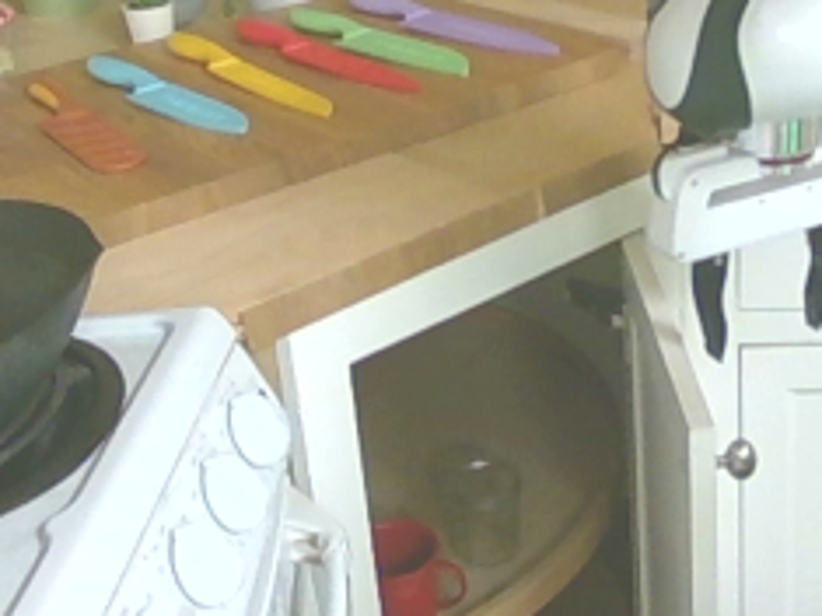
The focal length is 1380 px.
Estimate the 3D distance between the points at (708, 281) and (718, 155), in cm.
10.7
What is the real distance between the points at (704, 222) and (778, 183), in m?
0.07
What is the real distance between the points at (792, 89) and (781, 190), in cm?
17.9
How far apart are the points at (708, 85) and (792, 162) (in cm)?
18.6
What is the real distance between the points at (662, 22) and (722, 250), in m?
0.23
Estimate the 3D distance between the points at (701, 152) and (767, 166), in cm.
5.1
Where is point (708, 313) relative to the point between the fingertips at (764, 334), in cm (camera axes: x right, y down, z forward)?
-4.9, -2.0, -3.2
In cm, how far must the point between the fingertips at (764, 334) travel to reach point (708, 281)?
8.7
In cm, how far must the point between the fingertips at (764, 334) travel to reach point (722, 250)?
10.5
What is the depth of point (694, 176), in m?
0.99
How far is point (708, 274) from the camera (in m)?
1.05
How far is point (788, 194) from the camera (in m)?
1.04
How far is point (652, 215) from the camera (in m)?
1.02
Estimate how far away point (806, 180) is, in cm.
104.3
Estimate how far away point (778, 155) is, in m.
1.01
